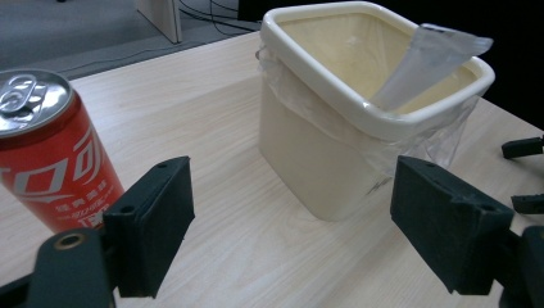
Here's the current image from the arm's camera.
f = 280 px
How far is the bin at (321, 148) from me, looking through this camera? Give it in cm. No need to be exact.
about 23 cm
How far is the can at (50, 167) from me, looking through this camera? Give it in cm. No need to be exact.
about 15 cm
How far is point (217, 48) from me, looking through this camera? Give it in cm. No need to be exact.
about 48 cm
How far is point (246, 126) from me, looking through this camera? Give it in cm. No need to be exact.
about 36 cm
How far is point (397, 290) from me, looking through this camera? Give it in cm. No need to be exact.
about 25 cm
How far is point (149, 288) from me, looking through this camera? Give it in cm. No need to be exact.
about 7 cm
